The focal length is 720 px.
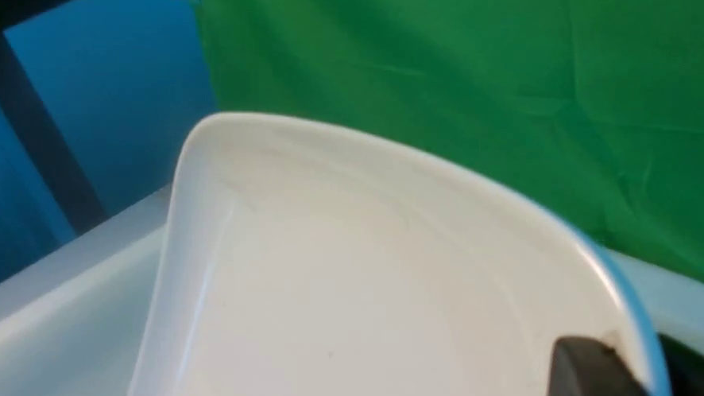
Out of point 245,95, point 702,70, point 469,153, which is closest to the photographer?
point 702,70

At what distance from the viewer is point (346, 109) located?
0.459 m

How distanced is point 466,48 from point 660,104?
10.0 cm

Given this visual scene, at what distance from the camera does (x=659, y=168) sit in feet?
0.996

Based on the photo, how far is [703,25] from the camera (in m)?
0.254

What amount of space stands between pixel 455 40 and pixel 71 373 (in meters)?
0.284

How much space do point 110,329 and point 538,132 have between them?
0.266m

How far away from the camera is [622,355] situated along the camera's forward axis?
0.319 ft

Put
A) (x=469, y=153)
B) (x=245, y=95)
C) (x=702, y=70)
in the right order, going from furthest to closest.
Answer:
1. (x=245, y=95)
2. (x=469, y=153)
3. (x=702, y=70)

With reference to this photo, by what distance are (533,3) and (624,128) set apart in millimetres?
65

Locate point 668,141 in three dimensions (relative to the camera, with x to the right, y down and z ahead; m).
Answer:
(0.128, -0.023, 0.294)

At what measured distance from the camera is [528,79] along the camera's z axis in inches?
13.07

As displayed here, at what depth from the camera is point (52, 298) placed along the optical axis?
0.414 m

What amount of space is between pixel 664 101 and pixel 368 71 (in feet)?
0.600

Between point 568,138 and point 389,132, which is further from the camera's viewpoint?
point 389,132

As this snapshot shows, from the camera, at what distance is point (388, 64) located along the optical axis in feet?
1.334

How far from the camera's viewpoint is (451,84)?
0.374m

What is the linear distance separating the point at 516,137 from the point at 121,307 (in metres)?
0.246

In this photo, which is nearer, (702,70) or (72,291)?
(702,70)

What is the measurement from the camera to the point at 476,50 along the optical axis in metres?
0.348

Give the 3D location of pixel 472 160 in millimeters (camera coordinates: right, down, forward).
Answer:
(66, -21, 395)

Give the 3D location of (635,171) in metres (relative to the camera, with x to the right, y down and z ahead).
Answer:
(0.123, -0.012, 0.313)

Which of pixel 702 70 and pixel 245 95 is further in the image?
pixel 245 95
